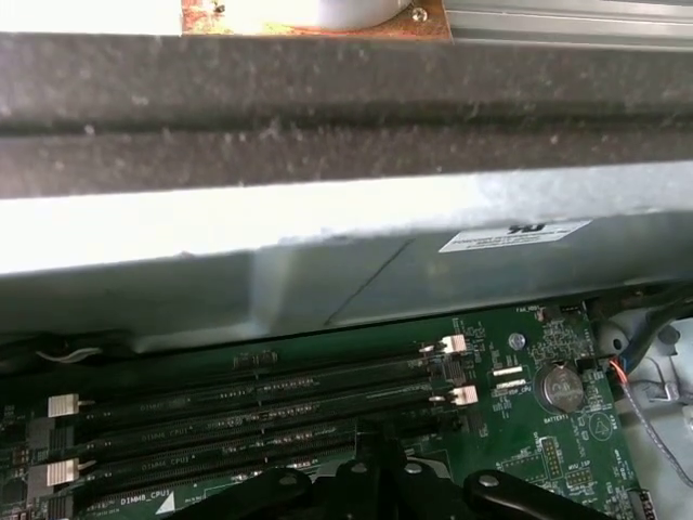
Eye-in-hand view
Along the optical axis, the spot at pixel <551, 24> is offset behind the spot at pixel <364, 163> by 25.6 cm.
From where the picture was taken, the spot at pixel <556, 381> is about 19.2 cm away.
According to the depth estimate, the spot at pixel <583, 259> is 12.9 cm from the camera.
